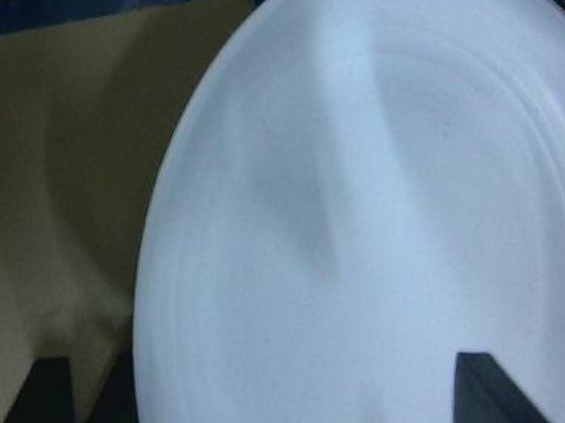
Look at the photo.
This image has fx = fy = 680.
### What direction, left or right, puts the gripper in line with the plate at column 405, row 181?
Right

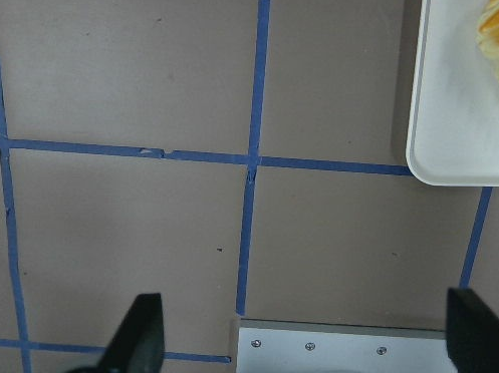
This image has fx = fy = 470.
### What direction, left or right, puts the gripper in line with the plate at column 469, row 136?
Right

